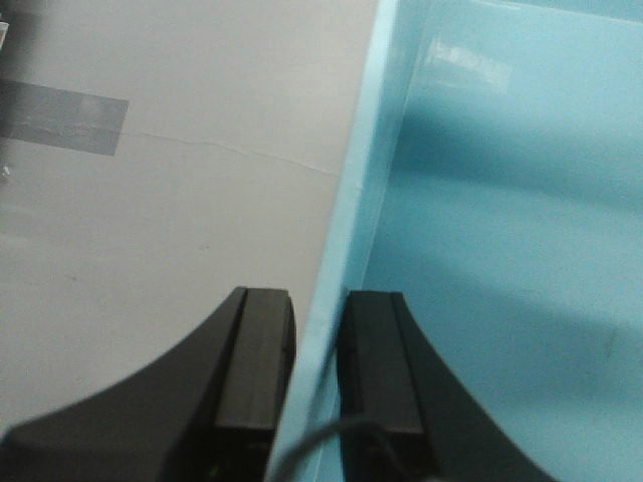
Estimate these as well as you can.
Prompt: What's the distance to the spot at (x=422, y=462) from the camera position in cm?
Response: Somewhere near 6.8 centimeters.

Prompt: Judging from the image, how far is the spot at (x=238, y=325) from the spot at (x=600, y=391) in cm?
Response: That's roughly 15.4 centimeters.

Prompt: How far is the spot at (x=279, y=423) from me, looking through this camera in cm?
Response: The depth is 8.1 centimeters.

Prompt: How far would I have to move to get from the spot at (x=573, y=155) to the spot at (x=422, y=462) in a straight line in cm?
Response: That's roughly 15.9 centimeters.

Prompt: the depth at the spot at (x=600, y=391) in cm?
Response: Looks like 18.4 centimeters.

